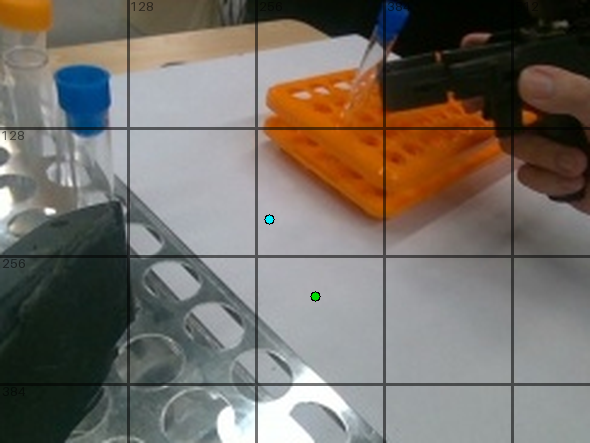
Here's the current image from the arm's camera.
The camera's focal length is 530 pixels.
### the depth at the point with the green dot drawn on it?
Approximately 12 in.

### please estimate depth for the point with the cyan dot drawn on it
Approximately 13 in.

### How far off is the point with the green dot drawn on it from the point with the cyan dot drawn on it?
Approximately 3 in.

